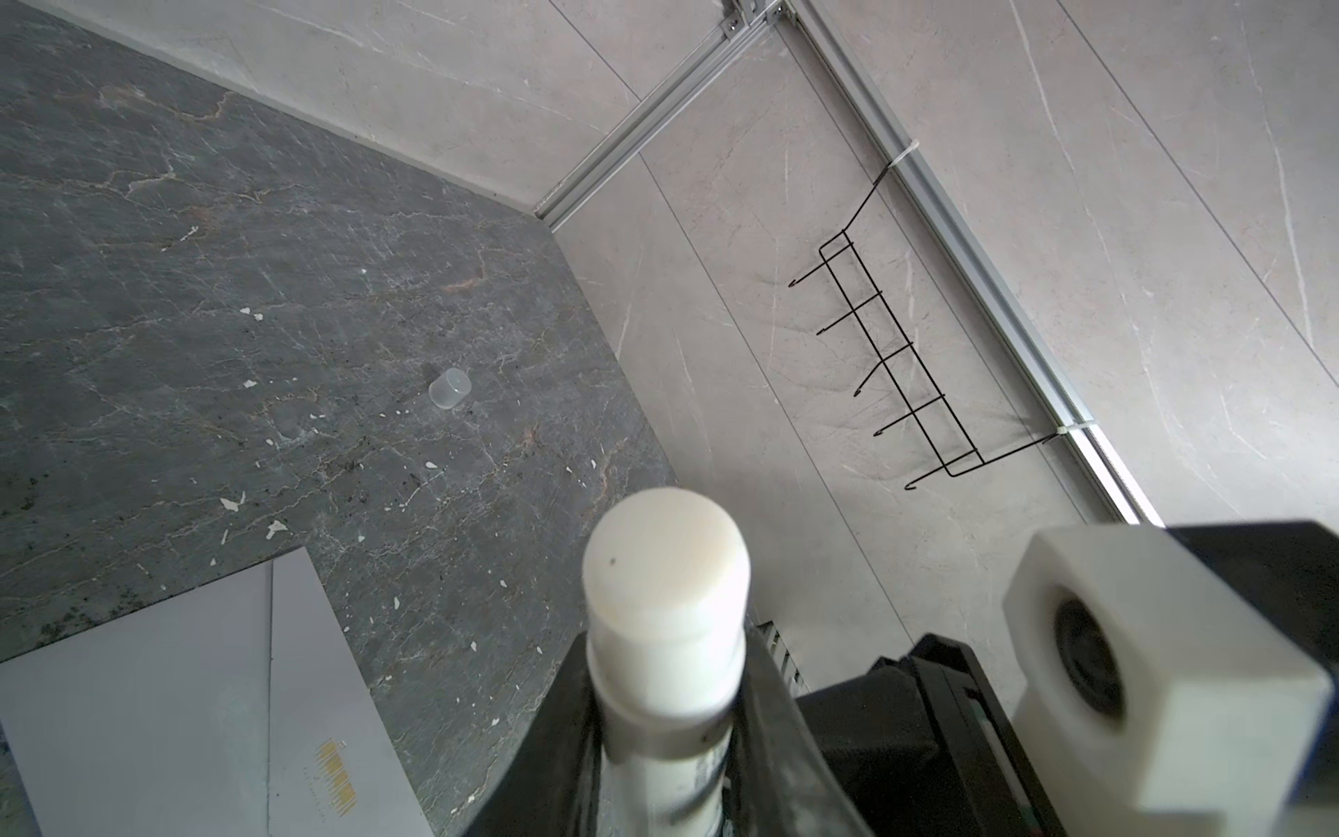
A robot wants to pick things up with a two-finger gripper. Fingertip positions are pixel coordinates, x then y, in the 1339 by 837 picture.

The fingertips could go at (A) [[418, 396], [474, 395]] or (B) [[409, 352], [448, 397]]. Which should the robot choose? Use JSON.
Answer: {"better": "A", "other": "finger_hits_object"}

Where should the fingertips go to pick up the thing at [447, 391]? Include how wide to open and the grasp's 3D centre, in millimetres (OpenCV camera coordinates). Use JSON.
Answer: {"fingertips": [[425, 370], [465, 412]], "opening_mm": 46, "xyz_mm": [-197, -3, 412]}

